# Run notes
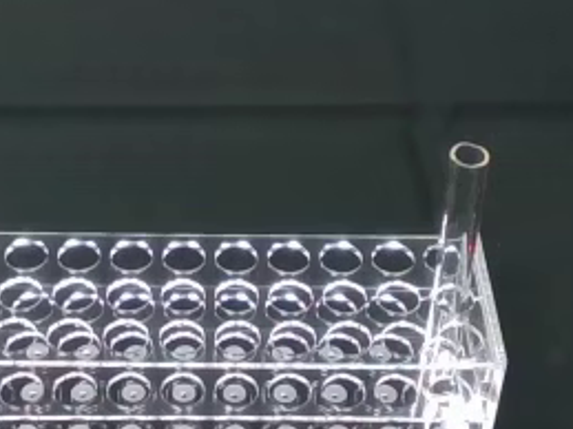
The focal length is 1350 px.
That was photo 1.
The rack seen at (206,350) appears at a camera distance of 62.0 centimeters.
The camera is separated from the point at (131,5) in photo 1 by 88.7 centimeters.
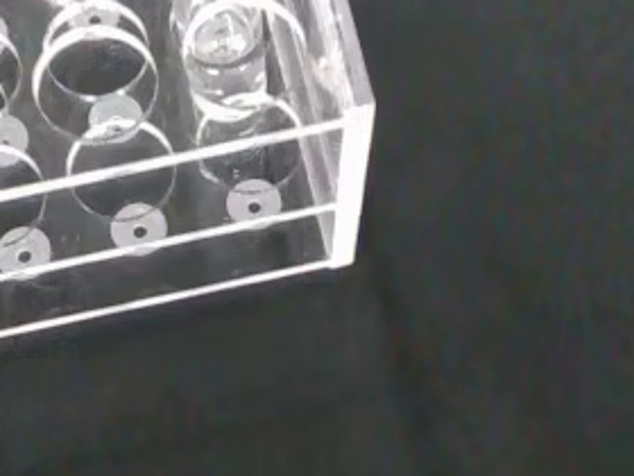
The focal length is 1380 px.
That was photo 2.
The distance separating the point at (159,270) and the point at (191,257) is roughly 0.7 centimeters.
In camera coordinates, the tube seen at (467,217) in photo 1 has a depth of 57.3 centimeters.
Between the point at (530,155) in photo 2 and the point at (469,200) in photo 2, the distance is 1.7 centimeters.
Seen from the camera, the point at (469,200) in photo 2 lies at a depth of 29.2 centimeters.
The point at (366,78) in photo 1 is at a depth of 84.0 centimeters.
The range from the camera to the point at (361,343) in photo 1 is 62.3 centimeters.
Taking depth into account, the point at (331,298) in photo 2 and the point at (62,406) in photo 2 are 5.9 centimeters apart.
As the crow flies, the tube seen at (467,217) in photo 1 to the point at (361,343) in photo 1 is 8.7 centimeters.
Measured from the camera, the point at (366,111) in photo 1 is 81.5 centimeters away.
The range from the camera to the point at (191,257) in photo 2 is 28.4 centimeters.
